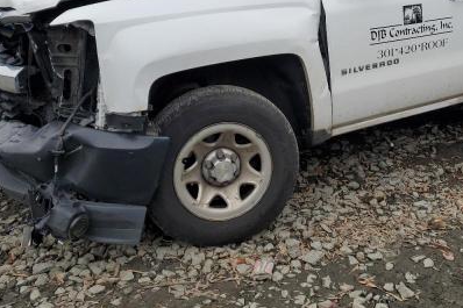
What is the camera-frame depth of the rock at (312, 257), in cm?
327.7
